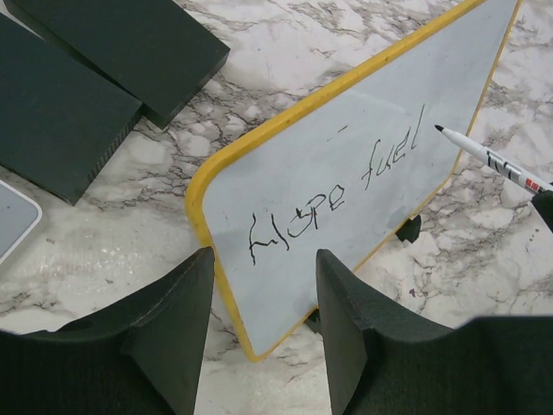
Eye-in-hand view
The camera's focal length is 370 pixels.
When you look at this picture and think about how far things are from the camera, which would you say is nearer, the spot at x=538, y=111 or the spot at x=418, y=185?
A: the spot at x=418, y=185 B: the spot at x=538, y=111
A
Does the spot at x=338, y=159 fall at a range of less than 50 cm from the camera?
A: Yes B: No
A
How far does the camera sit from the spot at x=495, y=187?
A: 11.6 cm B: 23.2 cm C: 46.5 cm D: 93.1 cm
C
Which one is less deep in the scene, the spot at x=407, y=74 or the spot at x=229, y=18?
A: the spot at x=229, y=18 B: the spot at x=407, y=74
B
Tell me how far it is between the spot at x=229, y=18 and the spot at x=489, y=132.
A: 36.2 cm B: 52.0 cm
A
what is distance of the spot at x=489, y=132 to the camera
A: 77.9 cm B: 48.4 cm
B
